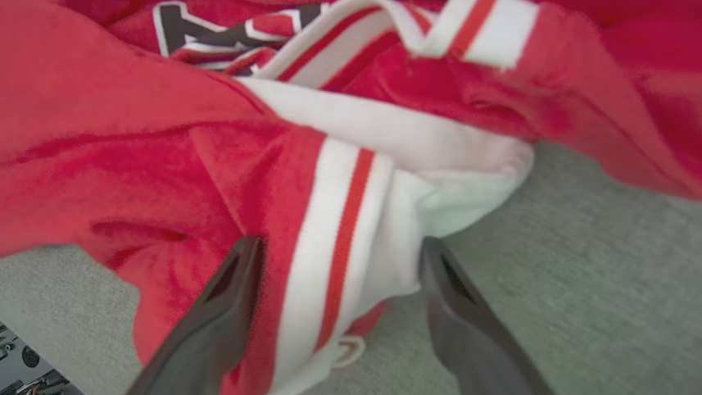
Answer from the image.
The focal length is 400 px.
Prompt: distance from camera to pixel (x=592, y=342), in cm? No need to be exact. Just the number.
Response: 11

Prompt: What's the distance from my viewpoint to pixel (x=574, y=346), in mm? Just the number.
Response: 112

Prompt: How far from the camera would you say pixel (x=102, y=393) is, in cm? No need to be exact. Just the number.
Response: 16

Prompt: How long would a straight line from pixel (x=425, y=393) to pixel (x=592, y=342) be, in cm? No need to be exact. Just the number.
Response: 5

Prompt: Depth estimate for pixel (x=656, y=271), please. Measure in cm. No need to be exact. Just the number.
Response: 11

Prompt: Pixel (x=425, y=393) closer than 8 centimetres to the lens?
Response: no

